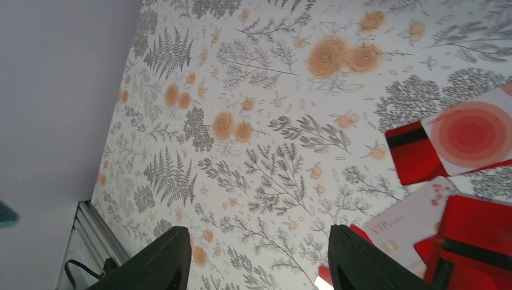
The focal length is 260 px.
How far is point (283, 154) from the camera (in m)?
0.317
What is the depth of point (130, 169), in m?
0.533
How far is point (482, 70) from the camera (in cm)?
21.0
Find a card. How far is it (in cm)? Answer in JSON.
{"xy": [468, 130], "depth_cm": 21.2}
